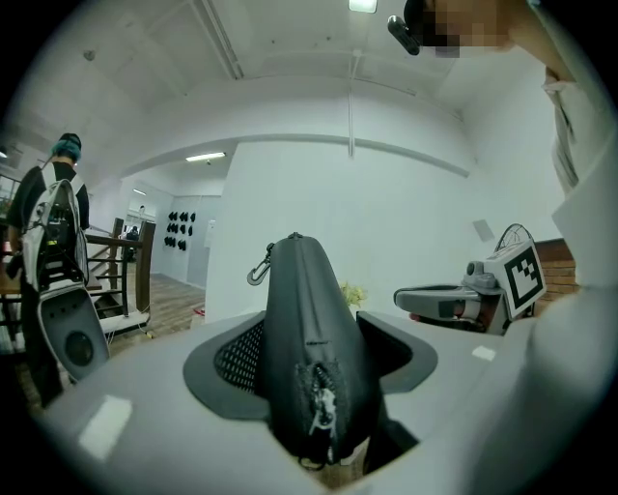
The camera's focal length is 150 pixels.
Input: Could you tell me how far apart pixel (274, 130) and pixel (211, 186) really are, in metres? A rough figure will do. Leave out the unit.
Output: 3.01
Input: Could you tell me how far apart pixel (176, 271) and pixel (405, 139) really are, in metres? A rough figure will do. Leave out the unit.
Output: 5.11
Input: Could you tell me how far apart pixel (429, 299) and pixel (255, 147) really are, in metres? A rough figure will do. Leave out the unit.
Output: 1.48
Input: Give me the range from the camera to pixel (255, 147). Give it in metres. A rough figure will do. Leave out the unit.
Output: 1.10
Input: Looking at this photo, what's the depth of pixel (405, 139), in metres? A rough figure will do. Leave out the unit.
Output: 0.97
